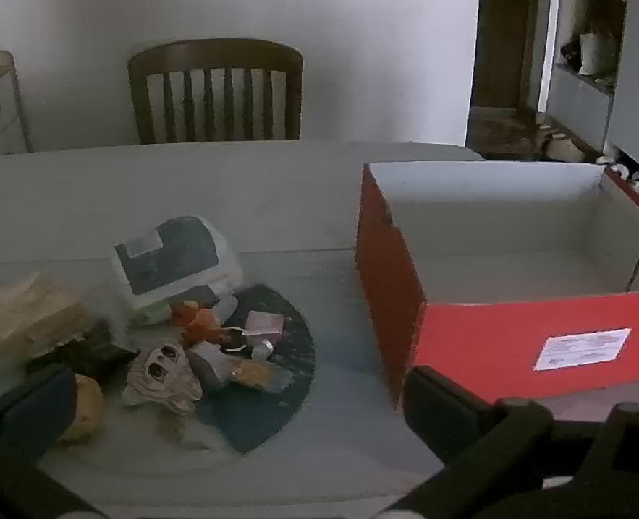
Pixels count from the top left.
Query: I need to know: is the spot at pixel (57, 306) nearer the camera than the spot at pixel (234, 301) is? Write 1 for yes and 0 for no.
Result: 1
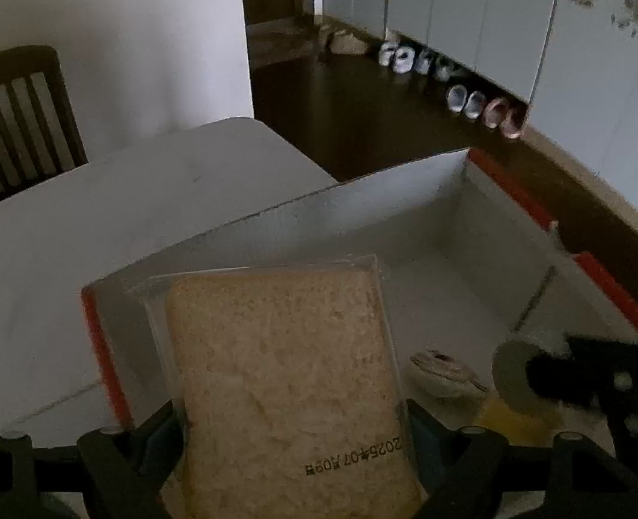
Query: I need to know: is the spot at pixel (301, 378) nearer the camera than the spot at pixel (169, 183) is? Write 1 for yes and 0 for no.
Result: 1
